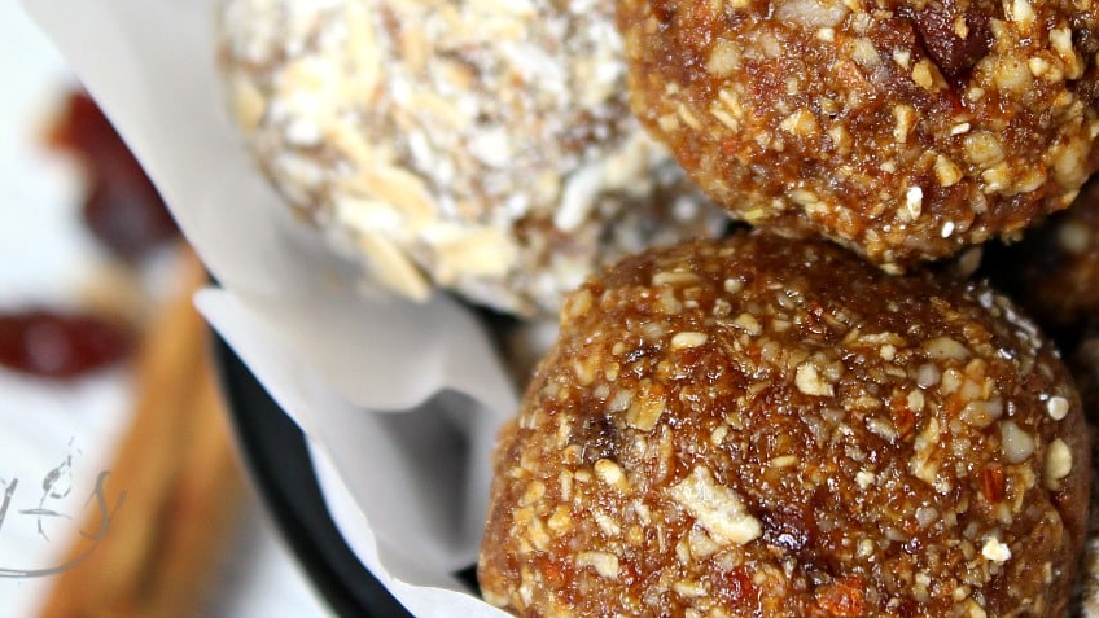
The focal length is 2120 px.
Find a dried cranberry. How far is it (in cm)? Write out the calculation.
Pixel: (112, 182)
Endpoints: (66, 97), (150, 251)
Span in pixels = √((150 - 66)² + (251 - 97)²) = 175 px
Actual span ≈ 1.5 cm
Distance = focal length · actual span / span in pixels = 2120 · 1.5 / 175 = 18.2 cm
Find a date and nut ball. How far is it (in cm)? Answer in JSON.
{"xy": [462, 30], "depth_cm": 12.9}
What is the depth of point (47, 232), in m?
0.18
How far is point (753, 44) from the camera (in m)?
0.11
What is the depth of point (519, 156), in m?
0.13
